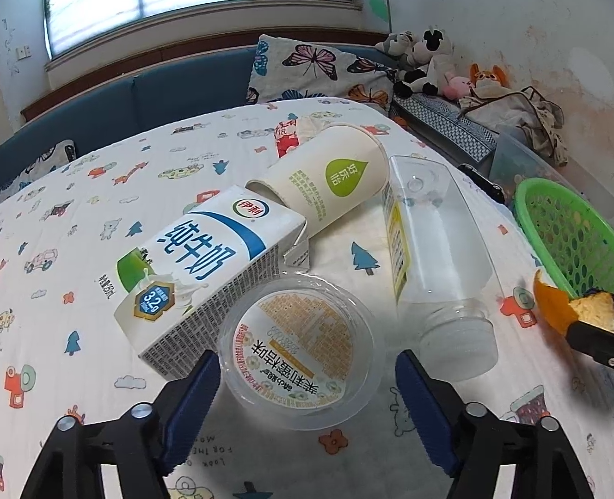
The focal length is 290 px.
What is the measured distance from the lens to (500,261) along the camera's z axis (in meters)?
0.190

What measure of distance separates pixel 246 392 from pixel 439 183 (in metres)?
0.195

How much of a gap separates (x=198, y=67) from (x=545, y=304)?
1204 mm

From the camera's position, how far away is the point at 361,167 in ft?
0.584

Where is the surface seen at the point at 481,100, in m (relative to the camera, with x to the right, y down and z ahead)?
(0.629, -0.565, 0.796)

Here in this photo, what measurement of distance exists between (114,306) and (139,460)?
8.5 cm

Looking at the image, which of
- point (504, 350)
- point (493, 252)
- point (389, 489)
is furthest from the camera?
point (493, 252)

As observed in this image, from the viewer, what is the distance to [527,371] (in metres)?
0.127

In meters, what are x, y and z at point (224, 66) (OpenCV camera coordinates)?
(-0.314, -0.723, 0.913)

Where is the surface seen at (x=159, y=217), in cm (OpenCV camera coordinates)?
(-12.6, -3.0, 22.0)

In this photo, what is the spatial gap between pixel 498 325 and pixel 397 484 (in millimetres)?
119

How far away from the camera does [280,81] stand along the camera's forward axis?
3.030 ft

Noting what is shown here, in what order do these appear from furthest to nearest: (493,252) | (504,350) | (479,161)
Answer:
1. (479,161)
2. (493,252)
3. (504,350)

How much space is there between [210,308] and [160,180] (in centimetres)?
20.9

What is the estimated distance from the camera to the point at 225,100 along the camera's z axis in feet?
3.236

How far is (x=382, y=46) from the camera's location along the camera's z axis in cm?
104.4

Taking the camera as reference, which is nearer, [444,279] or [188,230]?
[188,230]

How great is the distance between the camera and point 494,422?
0.187 ft

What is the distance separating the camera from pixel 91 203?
24.4 centimetres

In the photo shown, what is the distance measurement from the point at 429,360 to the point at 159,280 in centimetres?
13.2

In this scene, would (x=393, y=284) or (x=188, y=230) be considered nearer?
(x=188, y=230)

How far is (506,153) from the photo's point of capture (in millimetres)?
639
